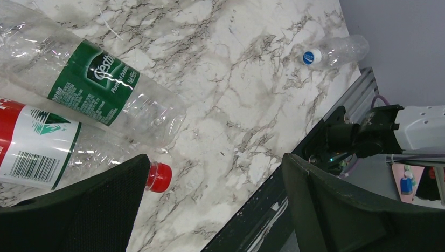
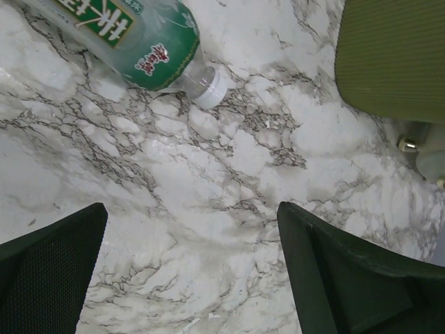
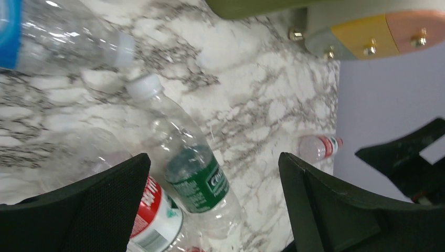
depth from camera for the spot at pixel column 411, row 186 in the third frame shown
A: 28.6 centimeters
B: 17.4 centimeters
A
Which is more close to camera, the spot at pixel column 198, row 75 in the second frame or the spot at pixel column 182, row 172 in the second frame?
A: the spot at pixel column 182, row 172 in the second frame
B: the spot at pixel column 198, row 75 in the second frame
B
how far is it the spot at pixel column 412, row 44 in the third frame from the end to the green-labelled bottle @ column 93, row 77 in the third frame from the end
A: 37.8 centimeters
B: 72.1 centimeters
B
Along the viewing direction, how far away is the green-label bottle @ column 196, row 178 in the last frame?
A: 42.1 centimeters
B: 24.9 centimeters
B
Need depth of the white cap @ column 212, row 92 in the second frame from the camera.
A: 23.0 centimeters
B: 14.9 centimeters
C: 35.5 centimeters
A
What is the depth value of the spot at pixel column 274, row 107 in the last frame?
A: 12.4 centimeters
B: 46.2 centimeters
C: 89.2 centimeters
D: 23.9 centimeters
B
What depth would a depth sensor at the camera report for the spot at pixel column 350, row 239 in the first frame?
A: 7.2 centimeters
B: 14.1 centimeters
A
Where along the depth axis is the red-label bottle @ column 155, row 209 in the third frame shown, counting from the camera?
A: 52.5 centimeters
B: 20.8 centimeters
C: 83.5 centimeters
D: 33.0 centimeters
B
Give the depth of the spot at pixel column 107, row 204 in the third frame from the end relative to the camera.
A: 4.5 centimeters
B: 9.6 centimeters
B
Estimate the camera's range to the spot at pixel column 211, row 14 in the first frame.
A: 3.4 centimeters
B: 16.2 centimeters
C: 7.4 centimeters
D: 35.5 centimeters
D
